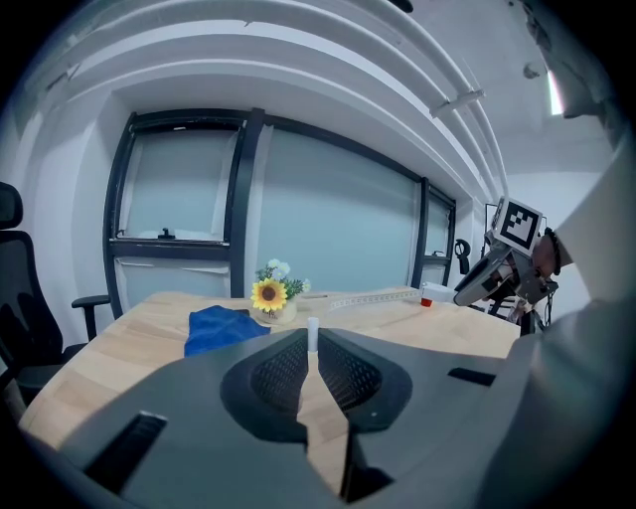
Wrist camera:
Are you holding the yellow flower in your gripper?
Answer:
No, the yellow flower is beyond my gripper and not held by it.
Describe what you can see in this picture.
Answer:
A wide-angle view past a dark gripper shows a wooden table with a blue cloth and a small flower arrangement, in a white room with dark-framed windows and a black office chair.
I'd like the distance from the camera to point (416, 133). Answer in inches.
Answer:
about 33.4 inches
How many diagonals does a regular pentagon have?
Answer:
A regular pentagon has five diagonals.
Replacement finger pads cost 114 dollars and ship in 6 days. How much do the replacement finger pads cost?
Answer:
The replacement finger pads cost 114 dollars.
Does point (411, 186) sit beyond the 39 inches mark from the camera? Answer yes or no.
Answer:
yes
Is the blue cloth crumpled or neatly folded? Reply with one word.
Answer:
Crumpled
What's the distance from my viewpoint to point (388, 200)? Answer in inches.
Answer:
about 48.6 inches
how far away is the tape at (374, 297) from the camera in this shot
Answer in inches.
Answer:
about 26.6 inches
